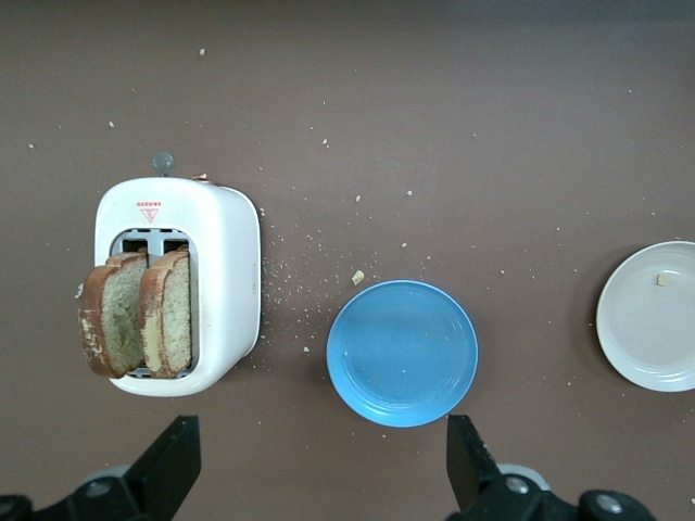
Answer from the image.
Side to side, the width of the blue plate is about 19.5 cm.
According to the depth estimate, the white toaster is 40.4 cm from the camera.
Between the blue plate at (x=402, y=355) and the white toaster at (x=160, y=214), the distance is 34.7 cm.
